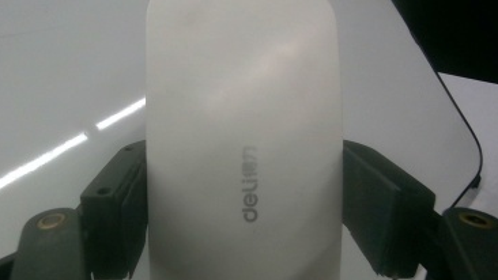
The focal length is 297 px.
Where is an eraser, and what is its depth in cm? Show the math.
Position in the image: (242, 141)
Edge pixels: (147, 141), (342, 141)
Size in the image = 342 - 147 = 195 px
Physical size ≈ 5.9 cm
Depth = focal length · physical size / size in the image = 297 · 5.9 / 195 = 9.0 cm
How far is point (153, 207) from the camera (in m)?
0.09
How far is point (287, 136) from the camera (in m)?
0.09
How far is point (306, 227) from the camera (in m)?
0.09
